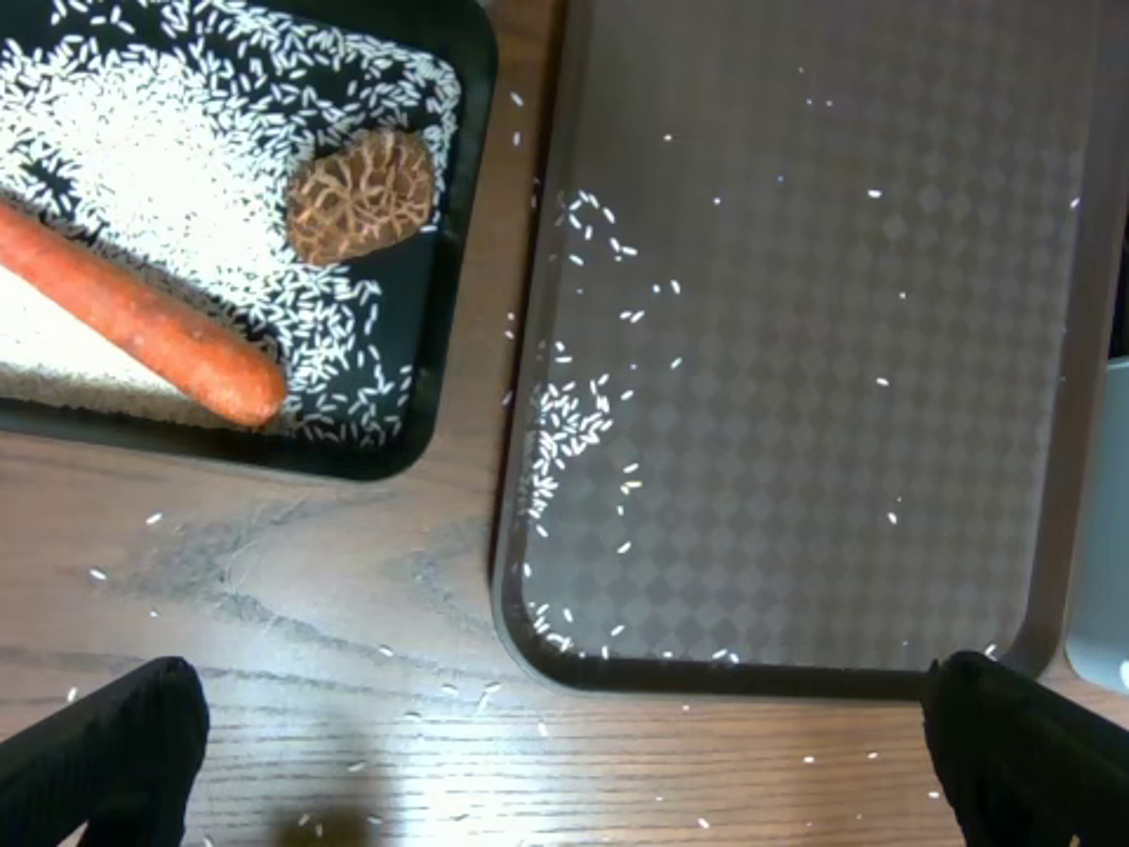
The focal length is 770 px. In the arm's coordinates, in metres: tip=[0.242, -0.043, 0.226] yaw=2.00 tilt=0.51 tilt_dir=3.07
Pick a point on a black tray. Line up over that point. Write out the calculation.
Black tray: pixel (847, 436)
Spot straight below the gripper: (421, 494)
Gap right in the image ≈ 0.201 m
Gap up in the image ≈ 0.027 m
Image right, in the arm's axes = (cos(yaw), sin(yaw)) = (cos(2.00), sin(2.00)) = (-0.416, 0.909)
Image up, in the arm's axes = (-sin(yaw), cos(yaw)) = (-0.909, -0.416)
Move = gap right * image right + gap up * image up = 0.201 * (-0.416, 0.909) + 0.027 * (-0.909, -0.416) = (-0.108, 0.171) m
Goal = tip + move = (0.242, -0.043) + (-0.108, 0.171) = (0.134, 0.128) m
Distance to move = sqrt((-0.108)^2 + 0.171^2) = 0.202 m
Lined up before moving (within 0.02 m)? 0.202 >= 0.02, so no
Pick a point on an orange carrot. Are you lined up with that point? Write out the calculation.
Orange carrot: pixel (203, 361)
Spot straight below the gripper: (421, 494)
Gap right in the image ≈ -0.080 m
Gap up in the image ≈ 0.053 m
Image right, in the arm's axes = (cos(yaw), sin(yaw)) = (cos(2.00), sin(2.00)) = (-0.416, 0.909)
Image up, in the arm's axes = (-sin(yaw), cos(yaw)) = (-0.909, -0.416)
Move = gap right * image right + gap up * image up = -0.080 * (-0.416, 0.909) + 0.053 * (-0.909, -0.416) = (-0.015, -0.095) m
Goal = tip + move = (0.242, -0.043) + (-0.015, -0.095) = (0.227, -0.138) m
Distance to move = sqrt((-0.015)^2 + (-0.095)^2) = 0.096 m
Lined up (within 0.02 m)? 0.096 >= 0.02, so no
